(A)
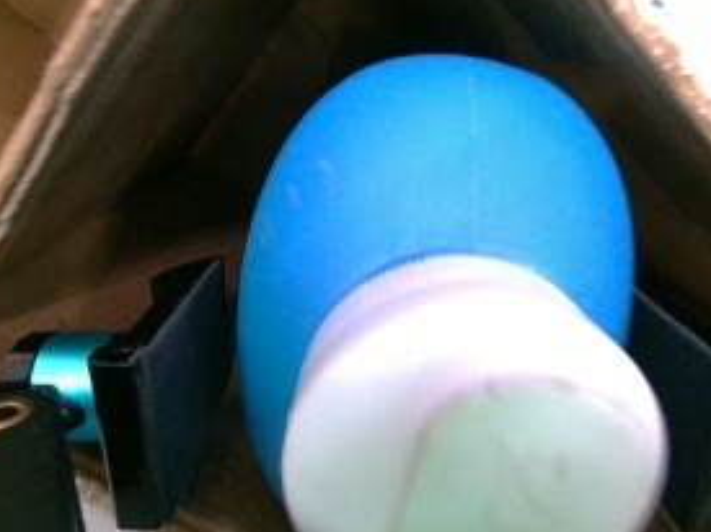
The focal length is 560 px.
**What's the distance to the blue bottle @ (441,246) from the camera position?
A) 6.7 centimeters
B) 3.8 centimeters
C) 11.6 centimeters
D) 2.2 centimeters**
A

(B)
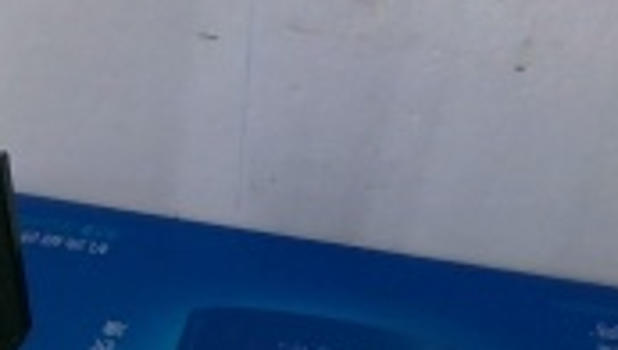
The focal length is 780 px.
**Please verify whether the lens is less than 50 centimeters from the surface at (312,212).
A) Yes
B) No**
A

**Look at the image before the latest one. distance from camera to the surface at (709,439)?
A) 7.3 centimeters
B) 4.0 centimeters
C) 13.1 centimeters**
A

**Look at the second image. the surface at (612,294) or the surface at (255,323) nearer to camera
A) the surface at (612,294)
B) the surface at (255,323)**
B

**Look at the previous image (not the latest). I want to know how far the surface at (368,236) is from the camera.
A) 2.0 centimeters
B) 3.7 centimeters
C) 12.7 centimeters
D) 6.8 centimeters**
D

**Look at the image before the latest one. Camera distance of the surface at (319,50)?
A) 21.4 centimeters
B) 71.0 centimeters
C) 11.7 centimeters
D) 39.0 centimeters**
A

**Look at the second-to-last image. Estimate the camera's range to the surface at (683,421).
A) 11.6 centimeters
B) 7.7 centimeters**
B

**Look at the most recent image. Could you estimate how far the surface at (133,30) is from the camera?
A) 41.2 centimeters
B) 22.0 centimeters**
B

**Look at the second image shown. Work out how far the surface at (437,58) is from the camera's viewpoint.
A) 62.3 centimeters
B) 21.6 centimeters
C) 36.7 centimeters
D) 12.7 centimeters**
B

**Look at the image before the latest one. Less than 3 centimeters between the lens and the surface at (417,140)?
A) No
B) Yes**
A

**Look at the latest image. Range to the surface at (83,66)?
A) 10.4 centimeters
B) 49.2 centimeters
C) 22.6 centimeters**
C

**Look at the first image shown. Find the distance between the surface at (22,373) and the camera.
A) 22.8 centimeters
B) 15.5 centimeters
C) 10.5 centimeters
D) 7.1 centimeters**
D

